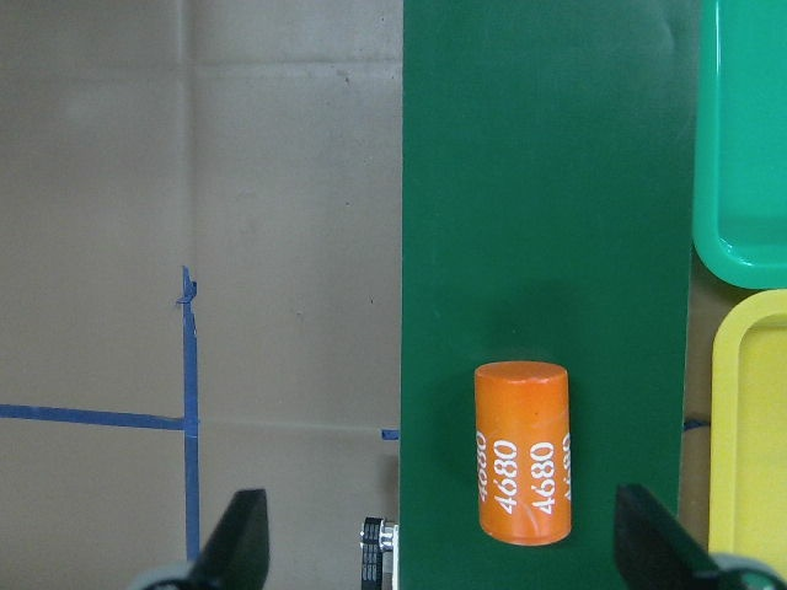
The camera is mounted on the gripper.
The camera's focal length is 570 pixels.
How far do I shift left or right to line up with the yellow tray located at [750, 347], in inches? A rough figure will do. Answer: right 8 in
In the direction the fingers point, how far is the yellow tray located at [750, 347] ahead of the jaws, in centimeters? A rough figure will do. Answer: around 19 cm
